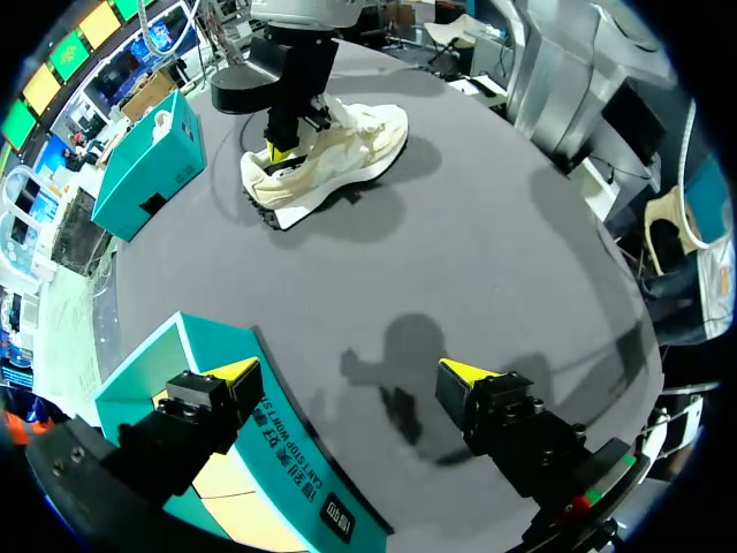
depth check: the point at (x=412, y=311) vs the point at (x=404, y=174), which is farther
point at (x=404, y=174)
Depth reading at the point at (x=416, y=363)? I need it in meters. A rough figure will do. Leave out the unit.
0.27
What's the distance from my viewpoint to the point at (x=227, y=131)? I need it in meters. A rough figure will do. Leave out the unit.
0.47
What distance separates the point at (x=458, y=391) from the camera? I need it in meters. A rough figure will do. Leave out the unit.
0.08
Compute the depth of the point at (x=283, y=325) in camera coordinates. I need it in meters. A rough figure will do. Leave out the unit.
0.31
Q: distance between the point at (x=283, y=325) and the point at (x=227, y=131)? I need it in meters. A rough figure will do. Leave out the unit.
0.51
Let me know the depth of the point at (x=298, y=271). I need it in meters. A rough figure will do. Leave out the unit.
0.33
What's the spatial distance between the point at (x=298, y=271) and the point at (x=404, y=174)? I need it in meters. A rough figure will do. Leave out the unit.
0.22
